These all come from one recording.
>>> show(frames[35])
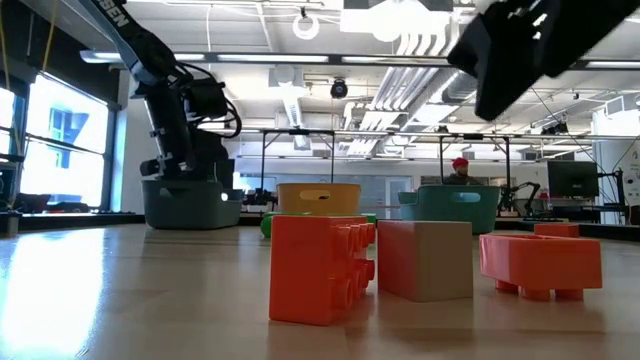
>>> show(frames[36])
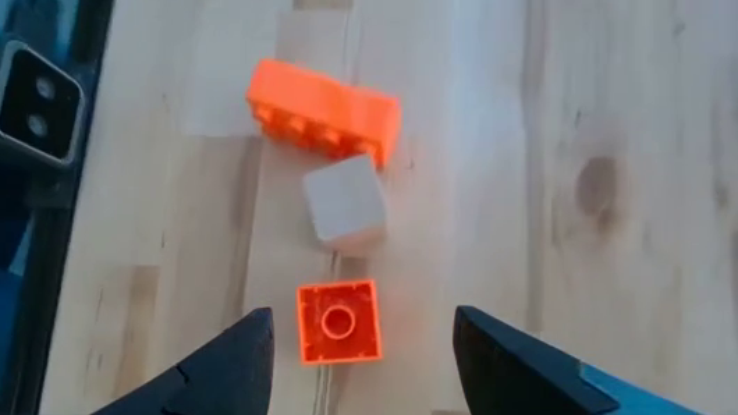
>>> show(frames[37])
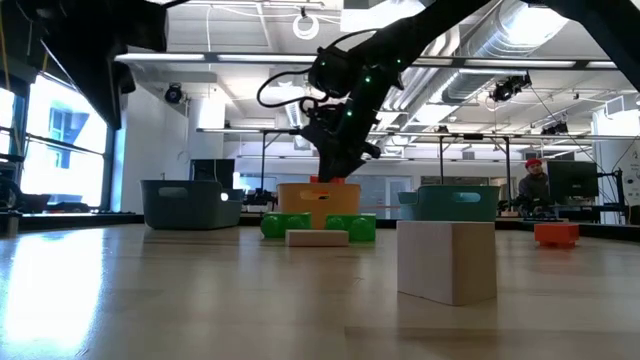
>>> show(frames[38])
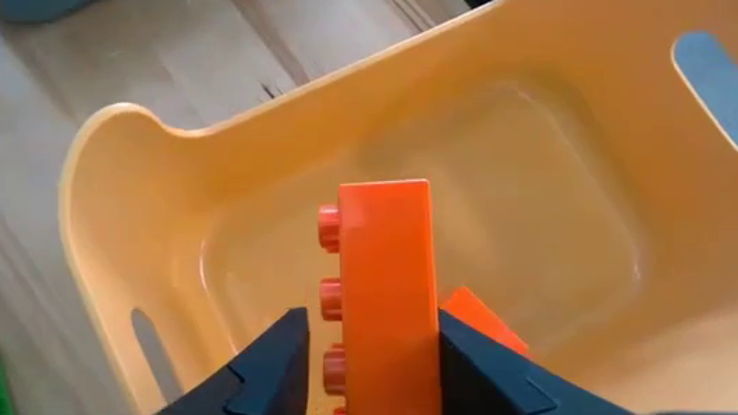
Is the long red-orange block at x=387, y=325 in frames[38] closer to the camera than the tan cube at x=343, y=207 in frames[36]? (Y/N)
Y.
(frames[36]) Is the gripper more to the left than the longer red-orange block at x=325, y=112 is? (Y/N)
N.
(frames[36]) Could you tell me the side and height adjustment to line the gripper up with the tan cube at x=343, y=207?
0.3 cm to the left, 0.8 cm up.
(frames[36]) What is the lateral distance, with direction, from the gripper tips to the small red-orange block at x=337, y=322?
0.5 cm to the left.
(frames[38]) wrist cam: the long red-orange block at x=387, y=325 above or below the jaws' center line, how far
1.1 cm up.
